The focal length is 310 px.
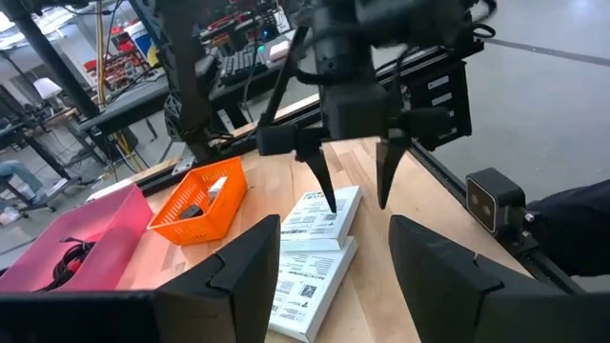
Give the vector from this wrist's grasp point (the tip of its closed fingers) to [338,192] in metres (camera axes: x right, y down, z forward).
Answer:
(0.031, 0.005, 0.298)

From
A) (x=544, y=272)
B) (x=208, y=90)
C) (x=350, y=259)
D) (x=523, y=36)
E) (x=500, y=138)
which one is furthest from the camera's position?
(x=523, y=36)

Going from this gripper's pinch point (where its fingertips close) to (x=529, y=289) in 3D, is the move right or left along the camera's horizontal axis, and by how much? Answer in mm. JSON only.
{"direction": "right", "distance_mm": 32}

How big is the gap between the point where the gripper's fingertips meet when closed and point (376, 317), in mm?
202

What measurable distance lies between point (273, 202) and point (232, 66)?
28.95 inches

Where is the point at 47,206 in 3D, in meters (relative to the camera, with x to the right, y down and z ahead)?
(-2.908, 0.356, 3.404)

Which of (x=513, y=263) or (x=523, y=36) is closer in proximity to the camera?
(x=513, y=263)

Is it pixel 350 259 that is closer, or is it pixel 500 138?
pixel 350 259

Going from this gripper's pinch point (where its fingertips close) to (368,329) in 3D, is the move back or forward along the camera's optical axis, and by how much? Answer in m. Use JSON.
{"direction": "forward", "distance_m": 0.157}

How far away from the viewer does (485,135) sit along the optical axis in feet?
5.321

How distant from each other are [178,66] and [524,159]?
1.491 metres

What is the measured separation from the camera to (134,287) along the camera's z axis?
1.455ft

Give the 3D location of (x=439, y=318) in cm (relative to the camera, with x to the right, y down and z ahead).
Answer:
(3.2, 3.5, 7.3)

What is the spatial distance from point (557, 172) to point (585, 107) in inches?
20.99

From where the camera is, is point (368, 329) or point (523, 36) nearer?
point (368, 329)

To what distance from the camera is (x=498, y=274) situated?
64 millimetres

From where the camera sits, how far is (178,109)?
22.50 inches

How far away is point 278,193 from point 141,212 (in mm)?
282

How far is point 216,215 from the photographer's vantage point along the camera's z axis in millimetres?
444

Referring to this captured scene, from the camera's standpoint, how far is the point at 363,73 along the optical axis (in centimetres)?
28.0

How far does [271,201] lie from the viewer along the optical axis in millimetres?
489

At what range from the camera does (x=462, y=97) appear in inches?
26.24

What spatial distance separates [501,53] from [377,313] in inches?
105.55

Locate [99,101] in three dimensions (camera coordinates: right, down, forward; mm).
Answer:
(-708, -248, 1038)

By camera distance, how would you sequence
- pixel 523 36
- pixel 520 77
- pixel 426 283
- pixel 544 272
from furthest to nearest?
pixel 523 36, pixel 520 77, pixel 544 272, pixel 426 283

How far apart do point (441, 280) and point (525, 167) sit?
1.581m

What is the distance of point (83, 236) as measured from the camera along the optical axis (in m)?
0.624
